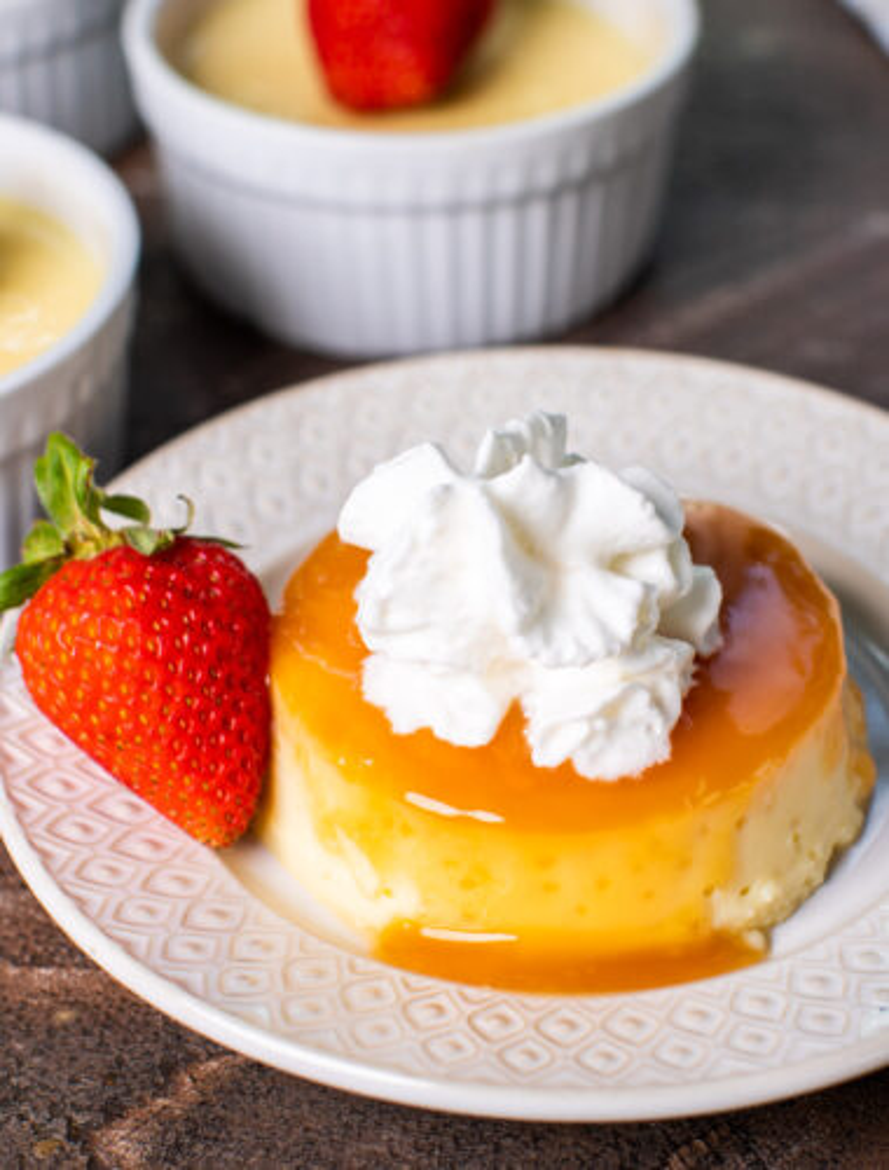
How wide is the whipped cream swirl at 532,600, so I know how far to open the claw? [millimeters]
approximately 49 millimeters

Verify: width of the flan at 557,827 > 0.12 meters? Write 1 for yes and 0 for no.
0

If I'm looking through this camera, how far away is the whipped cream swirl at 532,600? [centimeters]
approximately 30.2 centimeters

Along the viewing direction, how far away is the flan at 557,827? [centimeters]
approximately 31.0 centimeters

